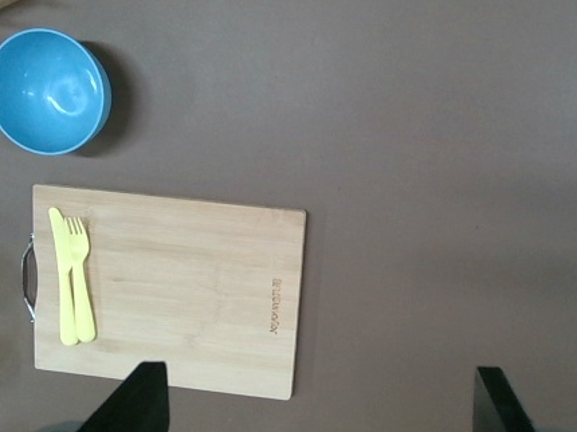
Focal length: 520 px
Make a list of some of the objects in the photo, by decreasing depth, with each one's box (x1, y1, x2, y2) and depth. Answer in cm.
1. yellow knife: [48, 207, 78, 345], 63.4 cm
2. wooden cutting board: [32, 185, 306, 400], 62.2 cm
3. yellow fork: [66, 217, 97, 342], 61.7 cm

